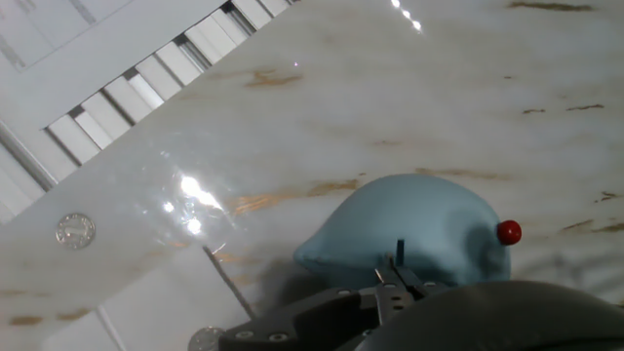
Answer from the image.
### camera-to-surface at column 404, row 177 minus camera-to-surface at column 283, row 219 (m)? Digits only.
-0.050

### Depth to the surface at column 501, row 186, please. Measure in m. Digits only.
0.371

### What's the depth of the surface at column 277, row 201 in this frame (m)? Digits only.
0.334

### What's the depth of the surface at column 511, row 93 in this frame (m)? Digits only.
0.383

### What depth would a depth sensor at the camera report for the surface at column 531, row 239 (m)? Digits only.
0.371

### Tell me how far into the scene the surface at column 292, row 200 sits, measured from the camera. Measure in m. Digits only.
0.336

